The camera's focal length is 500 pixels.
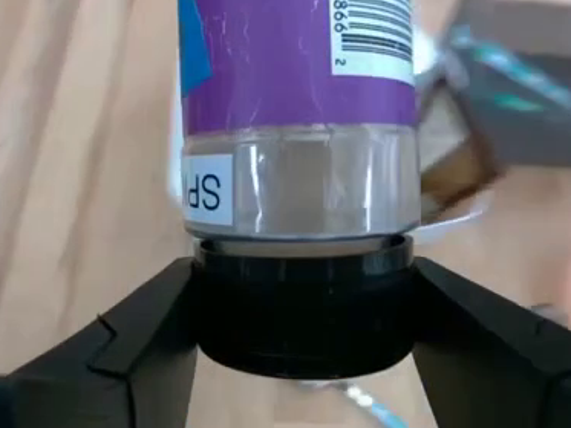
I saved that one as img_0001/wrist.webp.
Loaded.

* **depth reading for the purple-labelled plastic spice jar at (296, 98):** 3.2 in.
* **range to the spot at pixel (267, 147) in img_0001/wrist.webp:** 3.3 in.
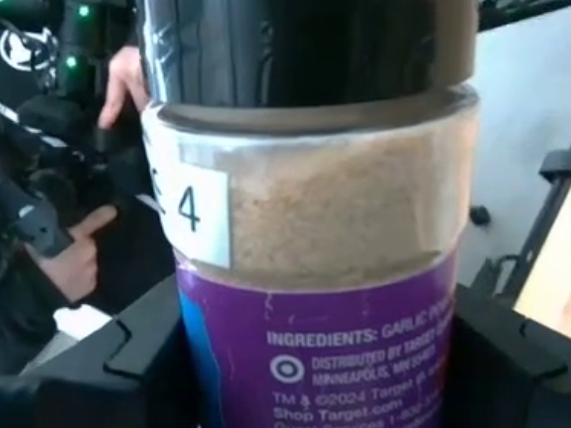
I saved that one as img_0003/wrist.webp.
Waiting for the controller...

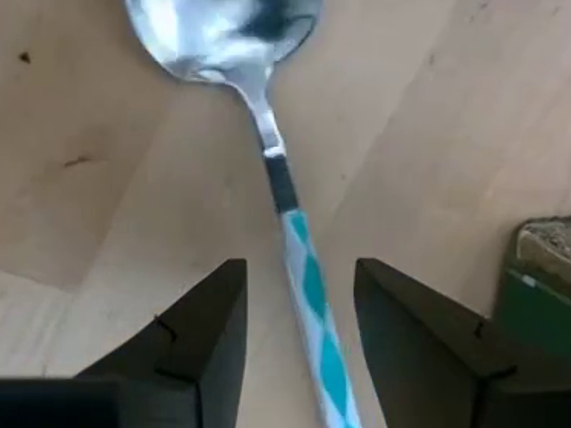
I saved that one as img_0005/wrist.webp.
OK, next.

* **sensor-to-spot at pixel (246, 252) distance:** 4.5 in.
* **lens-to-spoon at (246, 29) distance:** 3.8 in.
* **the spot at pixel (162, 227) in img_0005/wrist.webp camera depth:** 4.1 in.
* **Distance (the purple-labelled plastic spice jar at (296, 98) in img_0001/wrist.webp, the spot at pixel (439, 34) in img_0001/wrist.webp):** 17.7 in.
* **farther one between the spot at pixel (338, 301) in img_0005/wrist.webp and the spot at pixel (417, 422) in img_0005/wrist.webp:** The spot at pixel (338, 301) in img_0005/wrist.webp.
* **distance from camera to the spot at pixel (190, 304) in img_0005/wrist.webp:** 3.1 in.
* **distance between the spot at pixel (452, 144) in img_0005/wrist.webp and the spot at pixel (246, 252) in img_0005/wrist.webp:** 2.2 in.
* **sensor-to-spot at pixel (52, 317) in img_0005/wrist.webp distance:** 4.1 in.
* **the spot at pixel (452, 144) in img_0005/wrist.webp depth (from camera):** 4.8 in.
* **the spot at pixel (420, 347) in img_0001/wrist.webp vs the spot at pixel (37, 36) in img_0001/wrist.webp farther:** The spot at pixel (37, 36) in img_0001/wrist.webp.
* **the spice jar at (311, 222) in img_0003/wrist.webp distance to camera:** 2.3 in.
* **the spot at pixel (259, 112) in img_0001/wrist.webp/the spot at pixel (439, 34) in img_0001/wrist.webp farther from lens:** The spot at pixel (439, 34) in img_0001/wrist.webp.
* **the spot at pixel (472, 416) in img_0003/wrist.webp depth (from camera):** 3.0 in.
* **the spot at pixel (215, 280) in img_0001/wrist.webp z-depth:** 3.5 in.
